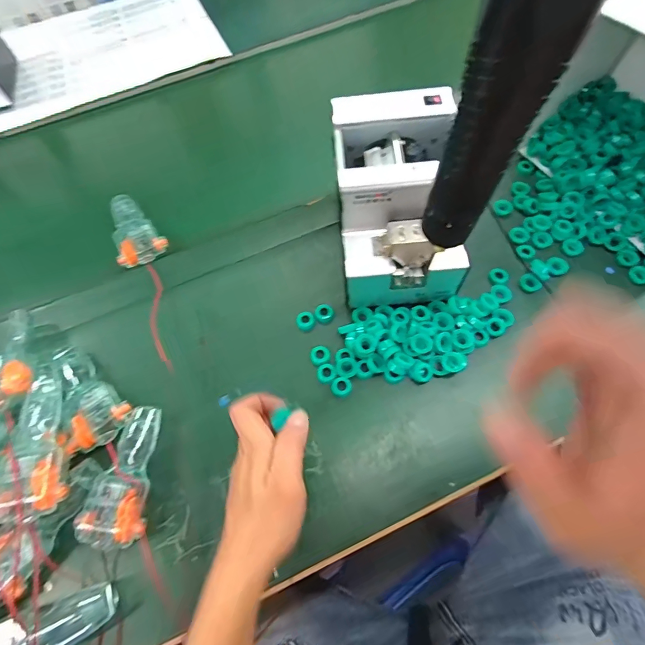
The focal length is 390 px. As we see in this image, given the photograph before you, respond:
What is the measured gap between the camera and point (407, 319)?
1.452ft

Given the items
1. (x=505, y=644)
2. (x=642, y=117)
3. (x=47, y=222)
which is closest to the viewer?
(x=505, y=644)

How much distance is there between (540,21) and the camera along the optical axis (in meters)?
0.135

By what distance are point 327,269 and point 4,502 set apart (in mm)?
380

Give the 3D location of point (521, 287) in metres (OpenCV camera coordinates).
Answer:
(0.234, -0.041, 0.457)

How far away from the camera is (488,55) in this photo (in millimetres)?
152

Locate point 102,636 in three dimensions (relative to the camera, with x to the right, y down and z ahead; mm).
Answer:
(-189, 270, 351)

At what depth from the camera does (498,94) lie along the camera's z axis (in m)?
0.163

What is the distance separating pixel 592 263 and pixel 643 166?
0.131 m

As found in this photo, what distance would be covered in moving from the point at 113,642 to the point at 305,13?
1.282 m

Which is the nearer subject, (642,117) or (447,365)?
(447,365)

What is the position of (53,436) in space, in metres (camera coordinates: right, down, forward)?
(-0.257, 0.108, 0.385)

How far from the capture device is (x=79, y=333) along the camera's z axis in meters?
0.493

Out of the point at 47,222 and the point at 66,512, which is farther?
the point at 47,222

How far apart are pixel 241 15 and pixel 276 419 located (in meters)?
1.118

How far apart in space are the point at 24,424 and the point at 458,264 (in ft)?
1.484

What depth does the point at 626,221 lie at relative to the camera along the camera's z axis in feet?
1.520

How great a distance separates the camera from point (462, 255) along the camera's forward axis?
39.1 cm

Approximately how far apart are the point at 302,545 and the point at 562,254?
0.435m

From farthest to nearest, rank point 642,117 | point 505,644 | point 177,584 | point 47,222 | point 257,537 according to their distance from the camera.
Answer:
point 47,222
point 642,117
point 505,644
point 177,584
point 257,537

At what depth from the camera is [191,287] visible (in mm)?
495

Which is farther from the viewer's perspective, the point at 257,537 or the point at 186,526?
the point at 186,526

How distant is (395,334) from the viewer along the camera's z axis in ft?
1.414
